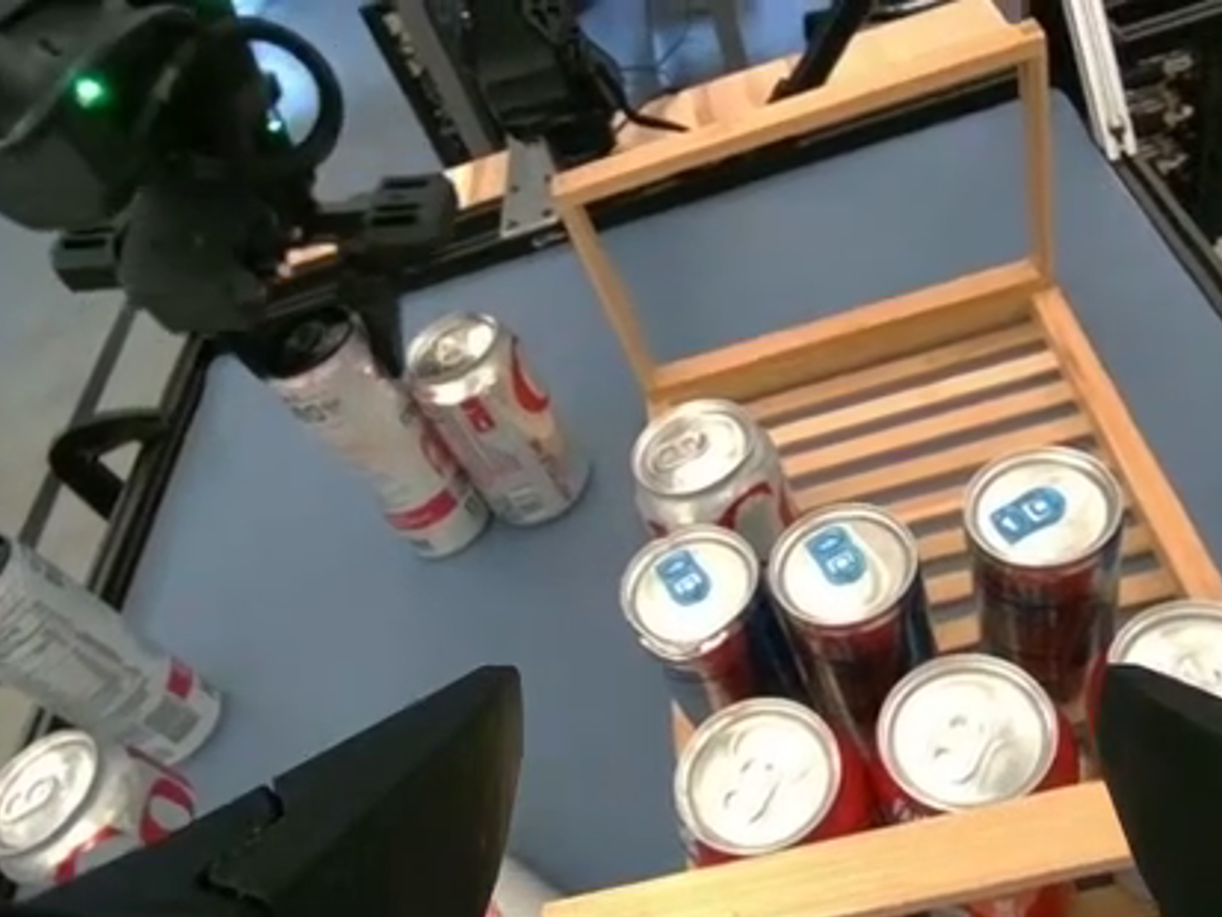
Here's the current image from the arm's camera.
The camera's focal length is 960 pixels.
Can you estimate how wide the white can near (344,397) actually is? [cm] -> 4.9 cm
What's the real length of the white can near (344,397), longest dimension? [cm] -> 16.1 cm
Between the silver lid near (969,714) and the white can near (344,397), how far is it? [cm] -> 38.5 cm
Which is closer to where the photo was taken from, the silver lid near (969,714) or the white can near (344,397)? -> The silver lid
